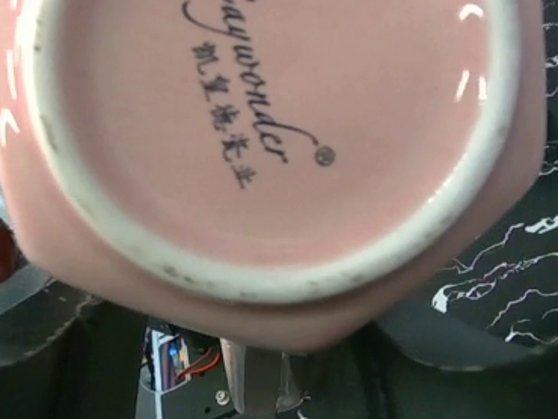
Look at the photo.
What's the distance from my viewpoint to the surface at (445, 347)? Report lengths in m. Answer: 0.074m
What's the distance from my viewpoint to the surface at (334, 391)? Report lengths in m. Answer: 0.094m
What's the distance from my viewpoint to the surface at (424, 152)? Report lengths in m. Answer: 0.066m
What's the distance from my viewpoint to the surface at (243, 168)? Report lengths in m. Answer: 0.064m
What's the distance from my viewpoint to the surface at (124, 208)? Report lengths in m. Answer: 0.060m
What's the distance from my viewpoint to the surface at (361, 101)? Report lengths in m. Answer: 0.067m
